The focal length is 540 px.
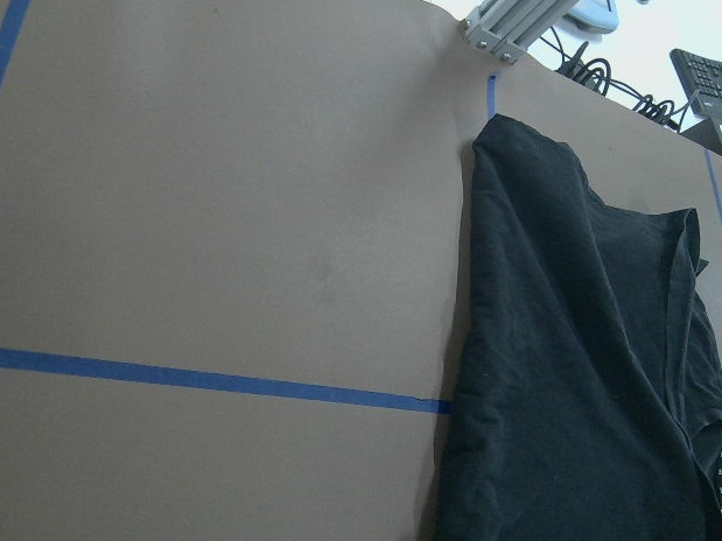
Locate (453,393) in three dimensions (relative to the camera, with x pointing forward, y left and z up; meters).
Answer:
(0.413, -0.070, -0.094)

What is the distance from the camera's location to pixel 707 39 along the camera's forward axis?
1.19 m

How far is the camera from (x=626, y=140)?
0.67 metres

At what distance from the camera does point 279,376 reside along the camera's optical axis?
35.1 centimetres

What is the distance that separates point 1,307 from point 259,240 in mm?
154

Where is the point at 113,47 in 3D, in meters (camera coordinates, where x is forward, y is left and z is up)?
(0.372, 0.168, 0.152)

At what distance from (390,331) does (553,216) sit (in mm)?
203

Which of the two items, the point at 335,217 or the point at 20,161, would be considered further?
the point at 335,217

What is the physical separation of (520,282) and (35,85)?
0.39m

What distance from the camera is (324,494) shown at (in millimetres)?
339

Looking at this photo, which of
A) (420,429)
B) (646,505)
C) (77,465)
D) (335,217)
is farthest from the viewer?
(646,505)

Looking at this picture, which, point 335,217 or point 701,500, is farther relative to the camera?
point 701,500

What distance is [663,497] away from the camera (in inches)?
18.39

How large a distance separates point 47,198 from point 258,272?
131 mm

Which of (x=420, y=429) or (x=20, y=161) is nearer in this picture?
(x=20, y=161)

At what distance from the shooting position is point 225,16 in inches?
16.81

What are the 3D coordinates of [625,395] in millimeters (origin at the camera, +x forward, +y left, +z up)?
(482, -237, -112)

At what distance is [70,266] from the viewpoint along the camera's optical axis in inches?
12.31

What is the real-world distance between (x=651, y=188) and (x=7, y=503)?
69.2 centimetres

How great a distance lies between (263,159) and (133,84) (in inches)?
3.86

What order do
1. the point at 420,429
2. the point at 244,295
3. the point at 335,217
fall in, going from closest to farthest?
1. the point at 244,295
2. the point at 420,429
3. the point at 335,217

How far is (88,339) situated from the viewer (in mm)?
304

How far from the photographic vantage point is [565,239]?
496 millimetres
